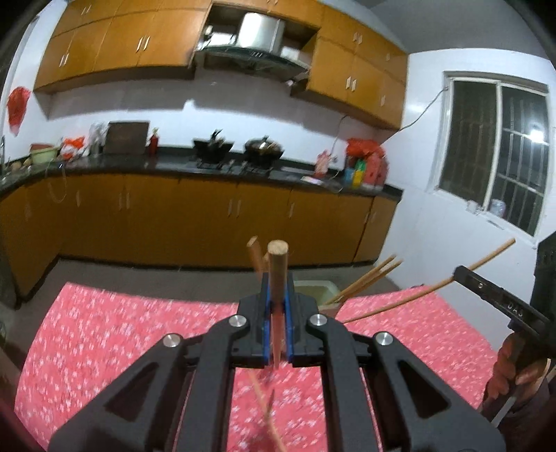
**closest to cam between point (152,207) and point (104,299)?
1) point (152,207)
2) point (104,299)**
2

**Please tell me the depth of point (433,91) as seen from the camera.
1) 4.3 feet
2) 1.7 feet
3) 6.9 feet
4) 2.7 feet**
1

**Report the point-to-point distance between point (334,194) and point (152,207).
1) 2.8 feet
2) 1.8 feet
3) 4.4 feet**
3

